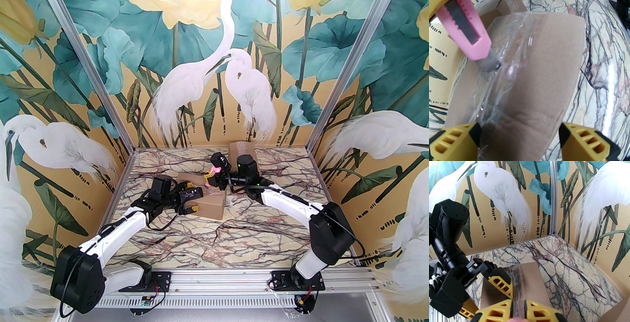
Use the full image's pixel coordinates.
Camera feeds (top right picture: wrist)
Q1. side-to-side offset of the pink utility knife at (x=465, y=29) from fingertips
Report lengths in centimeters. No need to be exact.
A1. Estimate: 3 cm to the left.

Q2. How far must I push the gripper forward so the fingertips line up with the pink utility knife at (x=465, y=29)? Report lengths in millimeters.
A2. 9 mm more.

